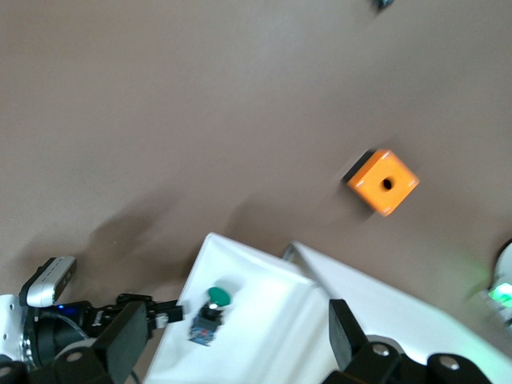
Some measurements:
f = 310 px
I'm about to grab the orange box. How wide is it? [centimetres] 9.8 cm
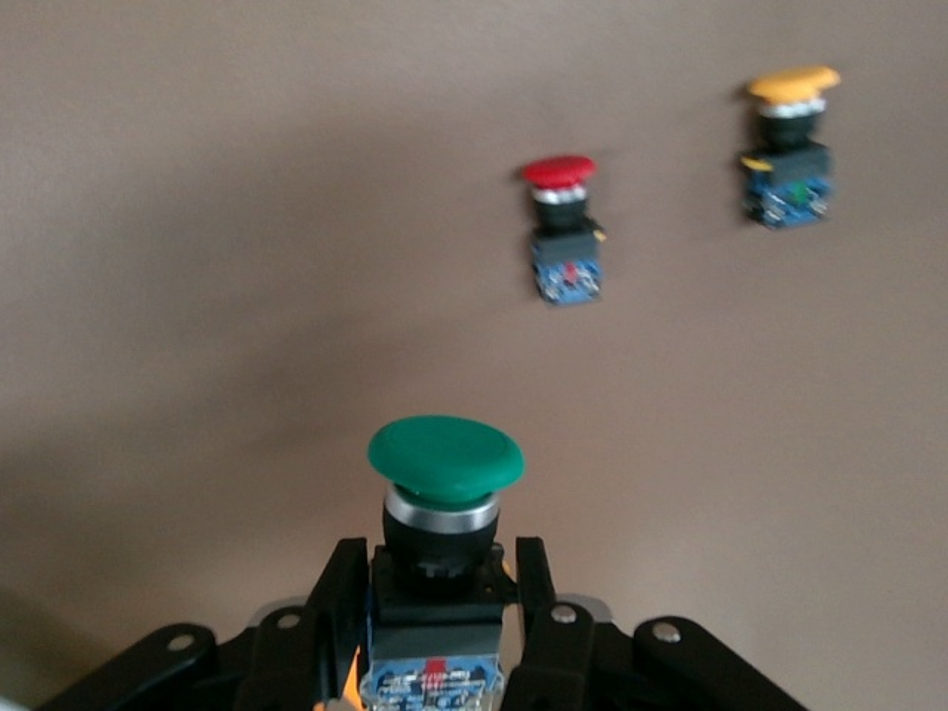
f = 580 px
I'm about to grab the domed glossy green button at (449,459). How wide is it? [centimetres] 3.4 cm
